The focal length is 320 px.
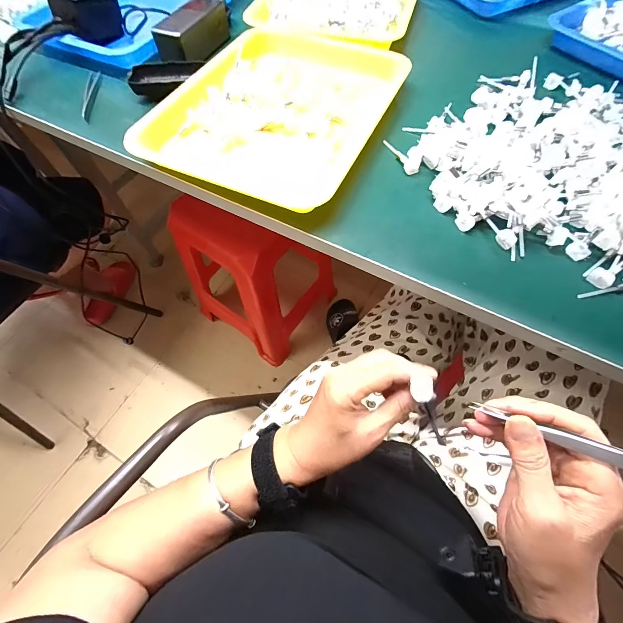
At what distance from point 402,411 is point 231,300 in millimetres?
1000

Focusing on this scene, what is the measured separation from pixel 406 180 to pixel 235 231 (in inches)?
15.23

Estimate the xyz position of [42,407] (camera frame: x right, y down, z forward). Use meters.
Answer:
(-0.844, 0.299, 0.996)

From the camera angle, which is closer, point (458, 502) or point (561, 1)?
point (458, 502)

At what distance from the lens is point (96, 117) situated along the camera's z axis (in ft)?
1.447

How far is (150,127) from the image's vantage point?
1.261 feet

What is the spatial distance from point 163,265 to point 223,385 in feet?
1.870

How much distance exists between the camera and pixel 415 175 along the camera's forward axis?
0.373m

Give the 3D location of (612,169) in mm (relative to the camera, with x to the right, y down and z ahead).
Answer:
(318, -149, 335)

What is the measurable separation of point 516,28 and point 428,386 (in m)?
0.653

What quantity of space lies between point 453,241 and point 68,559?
43.5cm

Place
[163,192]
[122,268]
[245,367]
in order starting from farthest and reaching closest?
[163,192] > [122,268] > [245,367]

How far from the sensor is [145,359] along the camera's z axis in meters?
1.054

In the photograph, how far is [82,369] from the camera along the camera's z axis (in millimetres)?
1060

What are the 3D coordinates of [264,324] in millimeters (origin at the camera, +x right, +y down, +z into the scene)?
(-124, 33, 837)

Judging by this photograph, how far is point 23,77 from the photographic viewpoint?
0.473 meters

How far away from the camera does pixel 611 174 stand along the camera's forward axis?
332mm

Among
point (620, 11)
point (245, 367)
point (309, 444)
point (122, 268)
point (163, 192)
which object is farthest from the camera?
point (163, 192)

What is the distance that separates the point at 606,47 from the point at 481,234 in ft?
1.413

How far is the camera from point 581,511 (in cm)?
19.6

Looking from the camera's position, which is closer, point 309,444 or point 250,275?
point 309,444

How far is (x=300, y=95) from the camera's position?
44.0 centimetres

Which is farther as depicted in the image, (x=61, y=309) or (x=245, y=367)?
(x=61, y=309)
